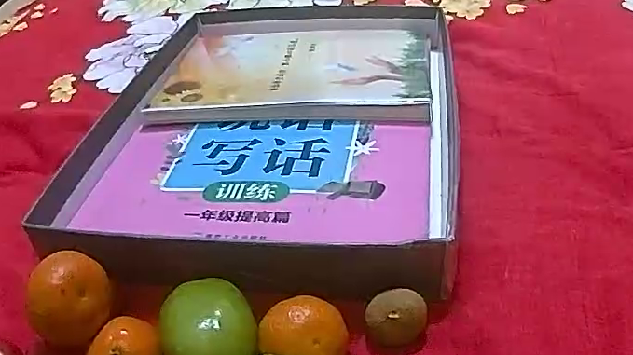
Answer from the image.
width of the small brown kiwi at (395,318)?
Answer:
2.7 cm
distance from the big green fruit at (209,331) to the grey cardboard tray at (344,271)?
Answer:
6.6 cm
